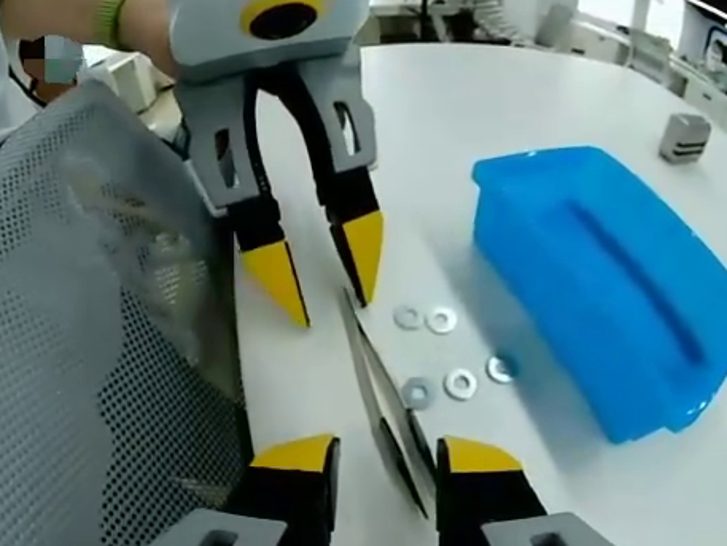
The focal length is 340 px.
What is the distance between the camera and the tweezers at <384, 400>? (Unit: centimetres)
14.6 cm

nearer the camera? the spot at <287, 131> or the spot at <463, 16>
The spot at <287, 131>

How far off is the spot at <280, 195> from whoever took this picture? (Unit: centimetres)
25.2 cm

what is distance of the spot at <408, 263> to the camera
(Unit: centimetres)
19.7 cm

